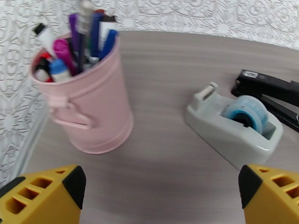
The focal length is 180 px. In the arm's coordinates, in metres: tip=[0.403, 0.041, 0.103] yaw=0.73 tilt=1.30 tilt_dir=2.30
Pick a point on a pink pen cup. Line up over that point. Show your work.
Pink pen cup: pixel (92, 108)
Where the gripper would land: (159, 209)
Gap right in the picture ≈ -0.057 m
Gap up in the picture ≈ 0.067 m
Picture right, in the arm's axes = (cos(yaw), sin(yaw)) = (cos(0.73), sin(0.73)) = (0.745, 0.667)
Picture up, in the arm's axes = (-sin(yaw), cos(yaw)) = (-0.667, 0.745)
Move = gap right * picture right + gap up * picture up = -0.057 * (0.745, 0.667) + 0.067 * (-0.667, 0.745) = (-0.087, 0.012) m
Target = tip + move = (0.403, 0.041) + (-0.087, 0.012) = (0.316, 0.053) m
Distance to move = sqrt((-0.087)^2 + 0.012^2) = 0.088 m
Lined up to begin with (within 0.02 m)? 0.088 >= 0.02, so no
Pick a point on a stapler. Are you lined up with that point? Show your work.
Stapler: pixel (280, 96)
Where the gripper would land: (159, 209)
Gap right in the picture ≈ 0.173 m
Gap up in the picture ≈ 0.117 m
Picture right, in the arm's axes = (cos(yaw), sin(yaw)) = (cos(0.73), sin(0.73)) = (0.745, 0.667)
Picture up, in the arm's axes = (-sin(yaw), cos(yaw)) = (-0.667, 0.745)
Move = gap right * picture right + gap up * picture up = 0.173 * (0.745, 0.667) + 0.117 * (-0.667, 0.745) = (0.051, 0.203) m
Target = tip + move = (0.403, 0.041) + (0.051, 0.203) = (0.454, 0.244) m
Distance to move = sqrt(0.051^2 + 0.203^2) = 0.209 m
Lined up (within 0.02 m)? 0.209 >= 0.02, so no
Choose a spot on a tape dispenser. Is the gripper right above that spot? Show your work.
Tape dispenser: pixel (232, 127)
Where the gripper would land: (159, 209)
Gap right in the picture ≈ 0.075 m
Gap up in the picture ≈ 0.067 m
Picture right, in the arm's axes = (cos(yaw), sin(yaw)) = (cos(0.73), sin(0.73)) = (0.745, 0.667)
Picture up, in the arm's axes = (-sin(yaw), cos(yaw)) = (-0.667, 0.745)
Move = gap right * picture right + gap up * picture up = 0.075 * (0.745, 0.667) + 0.067 * (-0.667, 0.745) = (0.011, 0.100) m
Target = tip + move = (0.403, 0.041) + (0.011, 0.100) = (0.414, 0.141) m
Distance to move = sqrt(0.011^2 + 0.100^2) = 0.101 m
Lined up (within 0.02 m)? 0.101 >= 0.02, so no
